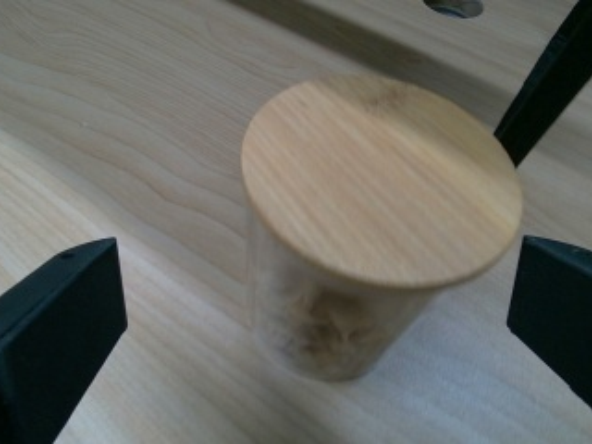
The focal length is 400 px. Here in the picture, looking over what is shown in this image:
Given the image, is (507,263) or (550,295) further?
(507,263)

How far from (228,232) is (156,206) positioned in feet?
0.136

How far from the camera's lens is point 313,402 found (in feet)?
0.535

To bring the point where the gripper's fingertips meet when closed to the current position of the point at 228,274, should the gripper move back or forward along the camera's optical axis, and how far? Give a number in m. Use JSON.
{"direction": "forward", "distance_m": 0.079}

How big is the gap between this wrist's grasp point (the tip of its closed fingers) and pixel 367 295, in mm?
22

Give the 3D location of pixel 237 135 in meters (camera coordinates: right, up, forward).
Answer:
(-0.036, 0.053, 0.246)

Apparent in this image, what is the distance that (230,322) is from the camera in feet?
0.584

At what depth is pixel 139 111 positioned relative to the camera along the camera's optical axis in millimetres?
249

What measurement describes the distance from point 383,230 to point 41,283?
0.076 metres

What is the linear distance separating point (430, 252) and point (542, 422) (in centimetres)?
12.3

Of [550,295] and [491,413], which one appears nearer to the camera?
[550,295]

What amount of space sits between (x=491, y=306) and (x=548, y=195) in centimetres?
9.4

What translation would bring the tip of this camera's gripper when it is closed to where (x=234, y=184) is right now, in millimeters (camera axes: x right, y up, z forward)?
(-38, 28, 111)

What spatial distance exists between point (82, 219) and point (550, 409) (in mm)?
231

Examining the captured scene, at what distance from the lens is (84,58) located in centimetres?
27.3

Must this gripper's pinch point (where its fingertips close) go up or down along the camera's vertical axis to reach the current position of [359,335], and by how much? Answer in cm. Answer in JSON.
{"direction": "down", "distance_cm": 2.8}

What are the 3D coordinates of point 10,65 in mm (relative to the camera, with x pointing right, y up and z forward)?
(-193, 106, 260)

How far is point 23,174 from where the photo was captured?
210 millimetres

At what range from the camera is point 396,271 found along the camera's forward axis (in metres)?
0.097

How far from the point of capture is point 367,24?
0.340m

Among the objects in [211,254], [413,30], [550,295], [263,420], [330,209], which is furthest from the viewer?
[413,30]

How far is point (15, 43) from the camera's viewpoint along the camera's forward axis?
0.900 feet

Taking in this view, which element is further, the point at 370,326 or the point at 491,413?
the point at 491,413

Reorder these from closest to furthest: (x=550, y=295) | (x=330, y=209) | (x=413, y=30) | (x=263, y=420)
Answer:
(x=550, y=295)
(x=330, y=209)
(x=263, y=420)
(x=413, y=30)

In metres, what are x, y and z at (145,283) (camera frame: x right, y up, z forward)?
(-0.070, -0.029, 0.183)

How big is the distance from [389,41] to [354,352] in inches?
10.84

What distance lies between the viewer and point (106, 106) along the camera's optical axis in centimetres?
24.9
